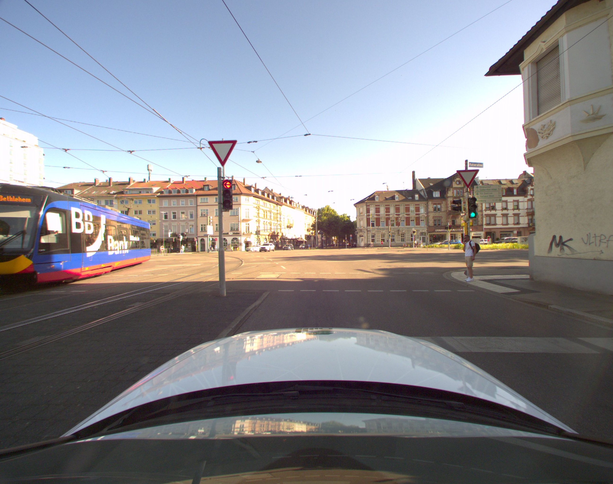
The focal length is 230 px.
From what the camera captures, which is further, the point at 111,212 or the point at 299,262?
the point at 299,262

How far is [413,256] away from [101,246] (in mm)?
20556

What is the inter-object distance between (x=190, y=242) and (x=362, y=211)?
44.5m

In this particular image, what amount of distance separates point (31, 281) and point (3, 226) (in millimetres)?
2571

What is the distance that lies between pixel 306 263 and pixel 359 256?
7833mm

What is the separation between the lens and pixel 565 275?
660 cm

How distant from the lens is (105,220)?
10807 millimetres

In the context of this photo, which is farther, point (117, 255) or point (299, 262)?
point (299, 262)

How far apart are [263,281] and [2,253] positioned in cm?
764

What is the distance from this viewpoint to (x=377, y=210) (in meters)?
57.5

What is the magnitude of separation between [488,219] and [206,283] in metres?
69.1

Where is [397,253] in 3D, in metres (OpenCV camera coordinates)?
(9.32, 1.35, 24.72)

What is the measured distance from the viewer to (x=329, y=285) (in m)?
7.79

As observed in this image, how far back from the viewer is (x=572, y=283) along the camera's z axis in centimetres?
640

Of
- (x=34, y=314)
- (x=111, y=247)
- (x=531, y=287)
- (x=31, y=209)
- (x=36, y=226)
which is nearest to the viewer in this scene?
(x=34, y=314)

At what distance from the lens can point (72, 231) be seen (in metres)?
8.46

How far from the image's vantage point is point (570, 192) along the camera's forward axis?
649cm

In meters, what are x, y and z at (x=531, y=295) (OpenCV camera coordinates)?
(5.75, 1.41, 5.96)

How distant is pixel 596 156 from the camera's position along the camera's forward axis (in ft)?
19.2

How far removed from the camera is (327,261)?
16200mm

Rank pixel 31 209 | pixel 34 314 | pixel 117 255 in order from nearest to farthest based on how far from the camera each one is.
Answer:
pixel 34 314
pixel 31 209
pixel 117 255

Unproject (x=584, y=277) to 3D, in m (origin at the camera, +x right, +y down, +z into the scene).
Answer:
(7.31, 0.98, 6.13)

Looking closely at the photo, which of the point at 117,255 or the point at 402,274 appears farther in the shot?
the point at 117,255
